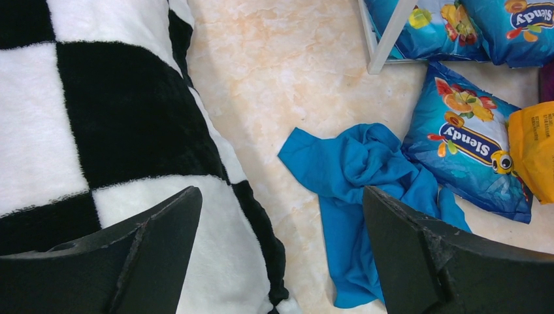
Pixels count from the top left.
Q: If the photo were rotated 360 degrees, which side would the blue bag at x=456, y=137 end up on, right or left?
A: Right.
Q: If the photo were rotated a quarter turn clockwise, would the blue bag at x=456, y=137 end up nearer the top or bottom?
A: Bottom.
